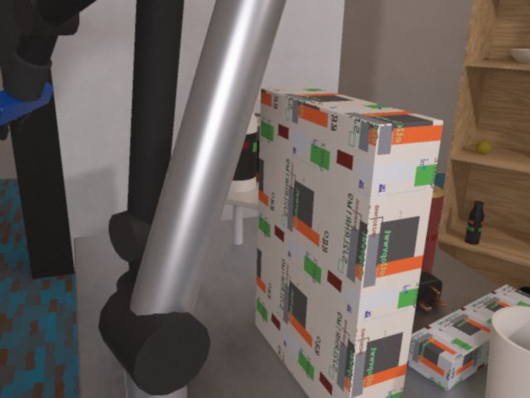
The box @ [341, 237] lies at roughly 15.0 in from the camera.
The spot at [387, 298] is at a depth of 15.0 in.
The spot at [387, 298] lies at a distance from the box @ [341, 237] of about 2.3 in.
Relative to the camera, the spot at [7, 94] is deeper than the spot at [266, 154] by 8.9 in.
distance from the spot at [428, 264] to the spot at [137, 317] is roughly 18.4 in
